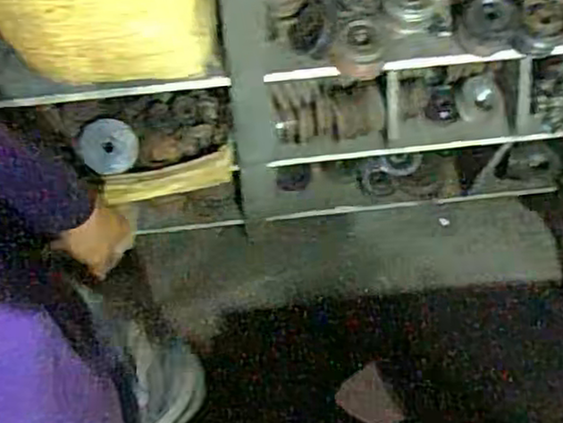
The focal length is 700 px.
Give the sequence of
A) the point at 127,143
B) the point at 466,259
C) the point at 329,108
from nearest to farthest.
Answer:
the point at 127,143, the point at 329,108, the point at 466,259

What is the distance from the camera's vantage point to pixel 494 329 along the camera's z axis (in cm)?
142.5

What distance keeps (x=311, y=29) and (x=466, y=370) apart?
0.785m

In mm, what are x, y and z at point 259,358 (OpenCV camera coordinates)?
(-42, 282, 1358)

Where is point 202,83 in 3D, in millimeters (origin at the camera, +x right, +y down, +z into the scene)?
(-94, -152, 834)

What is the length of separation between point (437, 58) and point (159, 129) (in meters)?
0.381

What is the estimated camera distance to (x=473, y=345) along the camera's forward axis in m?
1.404

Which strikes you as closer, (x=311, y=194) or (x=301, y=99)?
(x=301, y=99)

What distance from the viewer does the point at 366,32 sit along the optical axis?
82.5cm

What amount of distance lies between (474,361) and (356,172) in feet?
1.409

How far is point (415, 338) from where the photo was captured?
1389mm

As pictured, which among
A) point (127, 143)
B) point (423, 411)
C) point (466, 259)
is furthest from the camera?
point (466, 259)

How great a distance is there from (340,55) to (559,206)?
0.674 meters

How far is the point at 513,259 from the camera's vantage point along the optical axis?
141.4 cm

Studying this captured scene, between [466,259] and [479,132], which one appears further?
[466,259]

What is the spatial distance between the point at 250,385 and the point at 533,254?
2.000ft

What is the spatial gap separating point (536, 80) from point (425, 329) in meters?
0.555

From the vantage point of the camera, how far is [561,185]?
4.215 ft

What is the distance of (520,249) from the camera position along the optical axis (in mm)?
1411

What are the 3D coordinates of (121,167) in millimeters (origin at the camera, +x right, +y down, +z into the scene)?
(-217, -60, 950)

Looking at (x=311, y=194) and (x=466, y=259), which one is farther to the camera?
(x=466, y=259)

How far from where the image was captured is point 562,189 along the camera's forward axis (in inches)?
50.60

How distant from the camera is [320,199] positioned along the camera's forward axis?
1.306 m
